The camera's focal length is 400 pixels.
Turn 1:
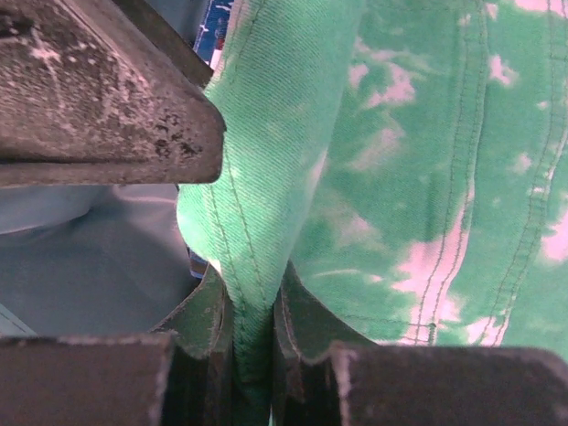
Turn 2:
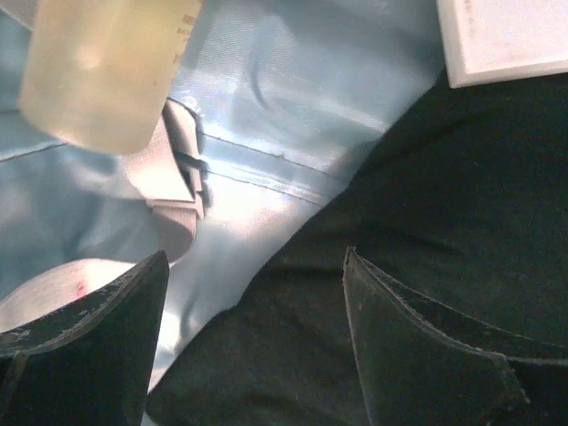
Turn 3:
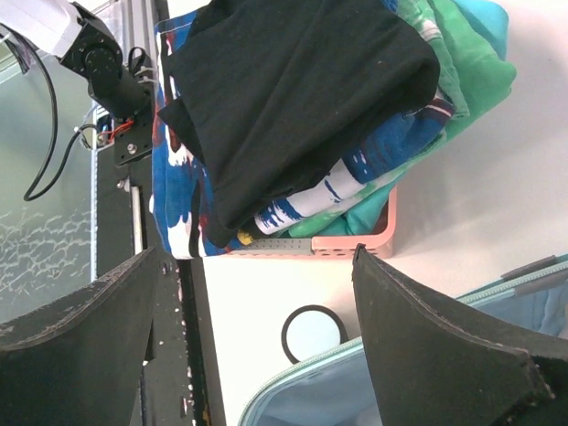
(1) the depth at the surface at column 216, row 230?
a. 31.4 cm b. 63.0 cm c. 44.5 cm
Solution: a.
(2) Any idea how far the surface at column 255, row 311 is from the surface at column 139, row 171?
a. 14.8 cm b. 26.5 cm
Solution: b.
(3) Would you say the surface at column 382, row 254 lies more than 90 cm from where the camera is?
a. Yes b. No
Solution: b.
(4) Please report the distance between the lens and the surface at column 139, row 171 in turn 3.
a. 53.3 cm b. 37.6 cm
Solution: a.
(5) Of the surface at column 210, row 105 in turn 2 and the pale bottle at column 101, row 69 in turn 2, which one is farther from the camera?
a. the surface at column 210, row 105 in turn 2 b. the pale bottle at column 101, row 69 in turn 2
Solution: a.
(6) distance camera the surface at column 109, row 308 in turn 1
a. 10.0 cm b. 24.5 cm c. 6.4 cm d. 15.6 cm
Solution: b.
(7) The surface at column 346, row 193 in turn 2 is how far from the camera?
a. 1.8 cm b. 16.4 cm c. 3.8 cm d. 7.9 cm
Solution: b.
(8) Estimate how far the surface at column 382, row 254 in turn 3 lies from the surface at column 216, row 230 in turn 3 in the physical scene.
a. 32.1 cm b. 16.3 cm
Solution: b.
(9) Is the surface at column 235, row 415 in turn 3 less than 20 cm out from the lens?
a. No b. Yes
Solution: a.
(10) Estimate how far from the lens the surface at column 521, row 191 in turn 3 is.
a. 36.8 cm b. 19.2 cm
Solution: a.
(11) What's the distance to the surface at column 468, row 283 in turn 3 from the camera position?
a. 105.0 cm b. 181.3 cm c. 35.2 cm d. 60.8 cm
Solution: c.
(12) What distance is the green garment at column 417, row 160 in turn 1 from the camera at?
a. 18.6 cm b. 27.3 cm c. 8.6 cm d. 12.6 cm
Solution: a.
